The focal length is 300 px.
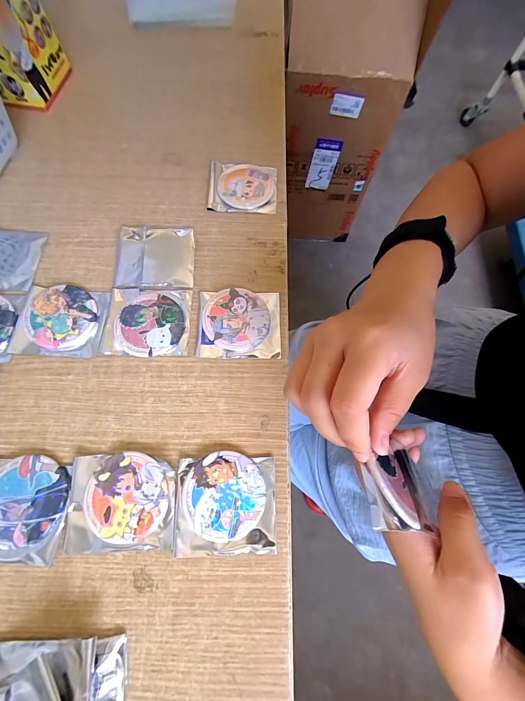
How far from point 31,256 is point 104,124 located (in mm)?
196

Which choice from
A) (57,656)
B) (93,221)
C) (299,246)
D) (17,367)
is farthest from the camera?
(299,246)

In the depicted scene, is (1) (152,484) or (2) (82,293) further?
(2) (82,293)

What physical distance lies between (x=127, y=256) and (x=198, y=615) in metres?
0.316

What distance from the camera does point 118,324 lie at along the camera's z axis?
27.9cm

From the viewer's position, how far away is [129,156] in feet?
1.183

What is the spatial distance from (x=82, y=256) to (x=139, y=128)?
0.616 feet

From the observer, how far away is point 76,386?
267 millimetres

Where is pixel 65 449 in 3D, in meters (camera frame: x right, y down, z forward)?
(-0.163, 0.082, 0.248)

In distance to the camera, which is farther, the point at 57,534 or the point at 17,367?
the point at 17,367

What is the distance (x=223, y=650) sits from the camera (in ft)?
0.680

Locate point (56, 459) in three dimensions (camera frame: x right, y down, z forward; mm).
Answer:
(-168, 89, 245)

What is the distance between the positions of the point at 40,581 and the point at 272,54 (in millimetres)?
648

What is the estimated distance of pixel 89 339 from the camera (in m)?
0.281

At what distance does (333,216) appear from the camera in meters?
1.080

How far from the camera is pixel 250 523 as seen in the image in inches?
9.05

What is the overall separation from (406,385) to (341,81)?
0.850 meters

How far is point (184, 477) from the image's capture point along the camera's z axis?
237mm

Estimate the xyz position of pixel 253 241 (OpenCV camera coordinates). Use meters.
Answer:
(-0.009, -0.118, 0.324)

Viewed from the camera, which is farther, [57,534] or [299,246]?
[299,246]

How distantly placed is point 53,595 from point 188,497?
113mm

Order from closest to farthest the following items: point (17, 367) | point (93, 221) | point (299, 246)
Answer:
point (17, 367)
point (93, 221)
point (299, 246)

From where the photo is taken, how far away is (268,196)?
33.7 centimetres
